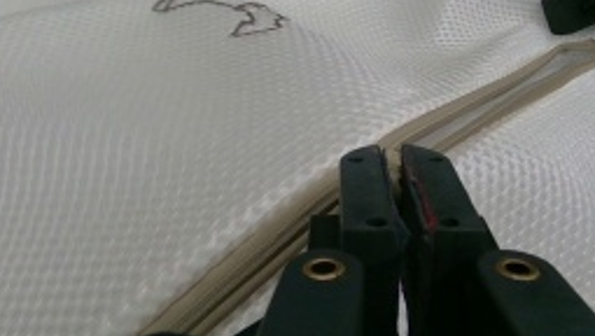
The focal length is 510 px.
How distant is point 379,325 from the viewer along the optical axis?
0.081 meters

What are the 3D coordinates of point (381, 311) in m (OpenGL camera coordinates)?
(0.014, -0.023, -0.081)

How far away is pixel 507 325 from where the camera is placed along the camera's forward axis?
6.2 cm

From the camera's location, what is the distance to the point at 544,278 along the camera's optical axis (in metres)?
0.069

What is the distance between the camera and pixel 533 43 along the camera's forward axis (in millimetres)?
261

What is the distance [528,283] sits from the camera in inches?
2.70

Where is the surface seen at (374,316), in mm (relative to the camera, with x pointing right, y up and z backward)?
(12, -24, -81)

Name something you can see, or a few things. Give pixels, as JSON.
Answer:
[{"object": "zipper", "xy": [453, 120]}]

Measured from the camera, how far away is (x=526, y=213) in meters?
0.175

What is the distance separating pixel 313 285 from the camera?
0.231ft

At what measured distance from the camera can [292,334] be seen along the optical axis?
6.2 centimetres
